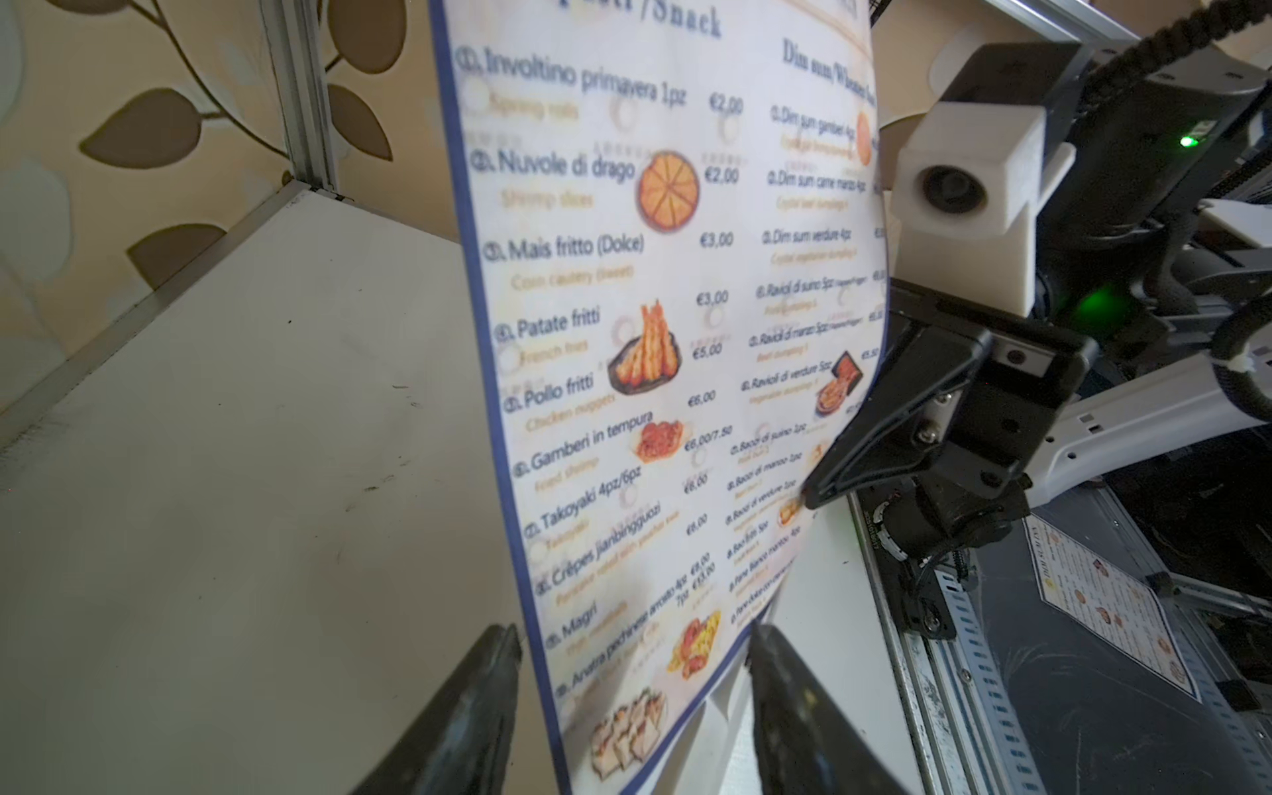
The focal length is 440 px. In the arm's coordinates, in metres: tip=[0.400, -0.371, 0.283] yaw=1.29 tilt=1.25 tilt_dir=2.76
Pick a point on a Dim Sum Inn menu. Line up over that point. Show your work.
Dim Sum Inn menu: pixel (660, 136)
Going straight down, the gripper lands at: (602, 678)
Gap right in the image ≈ -0.017 m, ignoring height (the point only appears right of the landing spot because of the viewpoint)
Gap up in the image ≈ 0.070 m
Image right, in the arm's axes = (cos(yaw), sin(yaw)) = (cos(1.29), sin(1.29)) = (0.277, 0.961)
Image up, in the arm's axes = (-sin(yaw), cos(yaw)) = (-0.961, 0.277)
Move = gap right × image right + gap up × image up = -0.017 × (0.277, 0.961) + 0.070 × (-0.961, 0.277) = (-0.072, 0.003) m
Goal = tip + move = (0.400, -0.371) + (-0.072, 0.003) = (0.328, -0.368) m
Length of the move = √((-0.072)² + 0.003²) = 0.072 m
Lined up before moving (within 0.02 m)? 0.072 ≥ 0.02, so no
